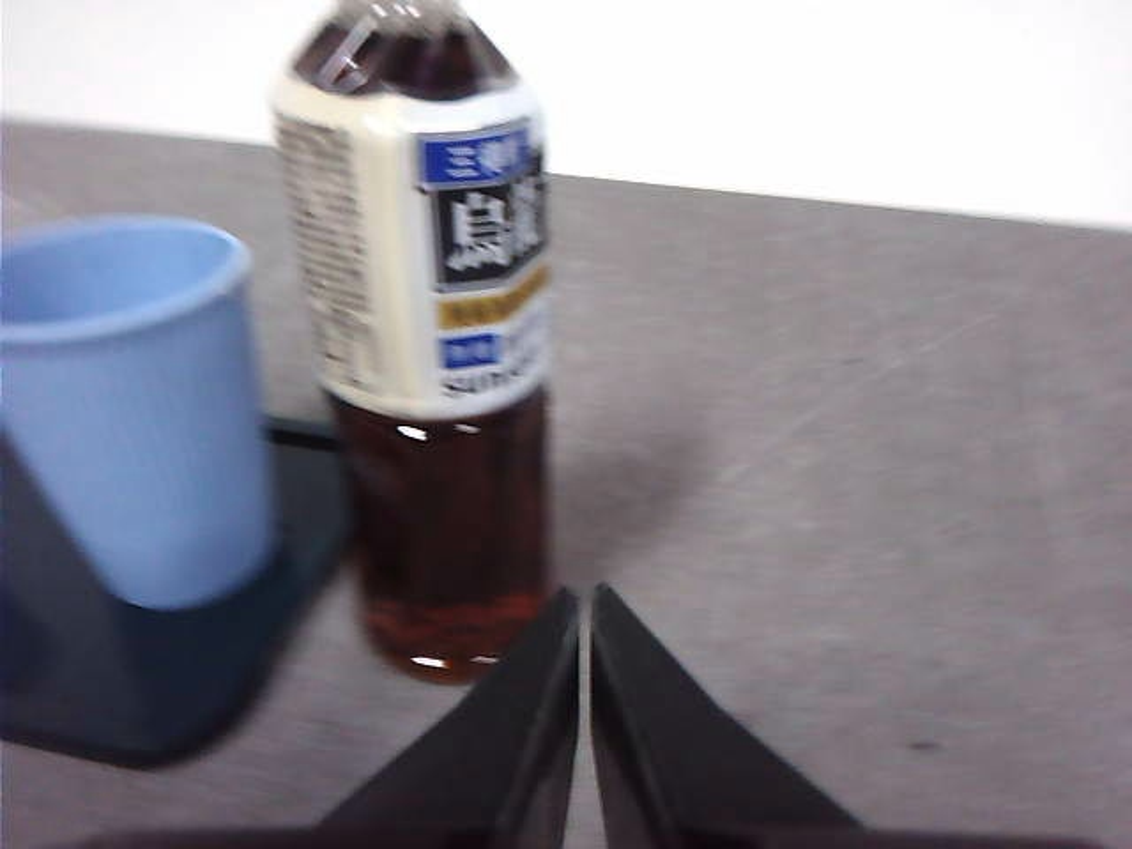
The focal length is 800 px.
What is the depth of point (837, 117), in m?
0.61
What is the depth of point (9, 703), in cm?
23.3
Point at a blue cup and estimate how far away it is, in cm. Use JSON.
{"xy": [122, 416], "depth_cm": 21.8}
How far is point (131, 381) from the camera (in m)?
0.21
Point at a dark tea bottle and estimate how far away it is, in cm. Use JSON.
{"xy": [435, 317], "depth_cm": 19.4}
